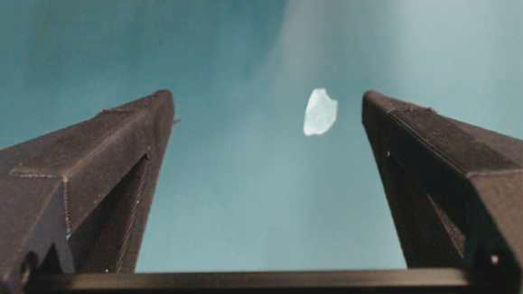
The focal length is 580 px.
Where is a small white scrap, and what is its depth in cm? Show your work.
Location: (322, 106)
Opposite edges: (318, 134), (324, 88)
Apparent size = sqrt((324 - 318)**2 + (134 - 88)**2) = 46 px
Actual size ~ 1.8 cm
Depth = focal length * actual size / apparent size = 580 * 1.8 / 46 = 22.7 cm
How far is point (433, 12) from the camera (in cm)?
23.6
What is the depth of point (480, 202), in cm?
9.3
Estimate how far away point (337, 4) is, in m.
0.235
